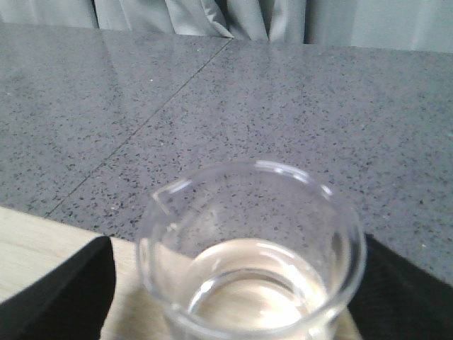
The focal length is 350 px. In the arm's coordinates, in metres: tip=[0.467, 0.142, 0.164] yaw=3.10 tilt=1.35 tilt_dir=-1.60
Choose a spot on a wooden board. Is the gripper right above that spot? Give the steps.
Wooden board: at (35, 244)
Where the gripper would land: (234, 295)
Gap right in the picture ≈ -0.087 m
Gap up in the picture ≈ 0.030 m
Picture right, in the arm's axes = (cos(yaw), sin(yaw)) = (cos(3.10), sin(3.10)) = (-0.999, 0.042)
Picture up, in the arm's axes = (-sin(yaw), cos(yaw)) = (-0.042, -0.999)
Move = gap right * picture right + gap up * picture up = -0.087 * (-0.999, 0.042) + 0.030 * (-0.042, -0.999) = (0.086, -0.034) m
New position = tip + move = (0.467, 0.142) + (0.086, -0.034) = (0.553, 0.108) m
Length of the move = sqrt(0.086^2 + (-0.034)^2) = 0.092 m
Lined up (within 0.02 m)? 0.092 >= 0.02, so no
